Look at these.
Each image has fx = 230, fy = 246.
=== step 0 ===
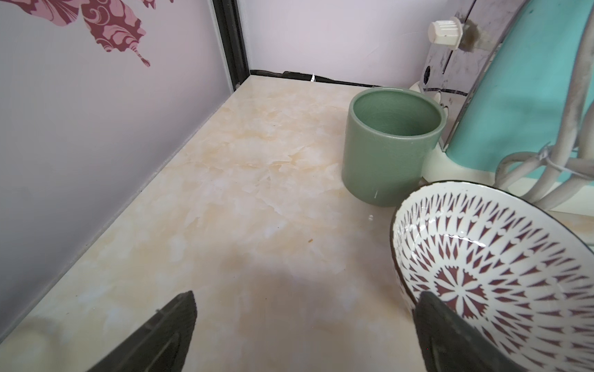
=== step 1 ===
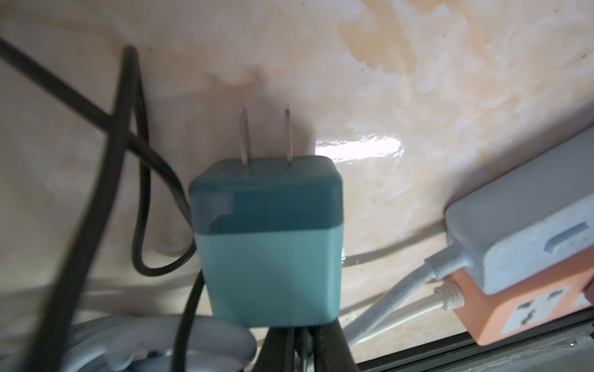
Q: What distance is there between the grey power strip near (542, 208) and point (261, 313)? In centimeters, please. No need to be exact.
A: About 11cm apart.
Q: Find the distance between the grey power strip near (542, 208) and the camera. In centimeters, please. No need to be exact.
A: The grey power strip near (542, 208) sits about 9cm away.
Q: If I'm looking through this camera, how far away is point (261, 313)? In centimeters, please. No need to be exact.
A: The depth is 7cm.
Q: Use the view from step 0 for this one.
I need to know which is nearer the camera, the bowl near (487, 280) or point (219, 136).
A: It's the bowl near (487, 280).
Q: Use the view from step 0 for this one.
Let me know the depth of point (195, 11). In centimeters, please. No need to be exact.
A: It's about 37cm away.
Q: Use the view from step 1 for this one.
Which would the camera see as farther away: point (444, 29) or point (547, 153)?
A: My answer is point (547, 153).
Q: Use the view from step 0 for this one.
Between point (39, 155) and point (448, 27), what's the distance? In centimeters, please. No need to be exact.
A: They're about 39cm apart.
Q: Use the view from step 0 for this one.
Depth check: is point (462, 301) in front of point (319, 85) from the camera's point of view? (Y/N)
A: Y
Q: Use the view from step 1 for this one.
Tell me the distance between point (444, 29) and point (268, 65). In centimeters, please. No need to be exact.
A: About 6cm.
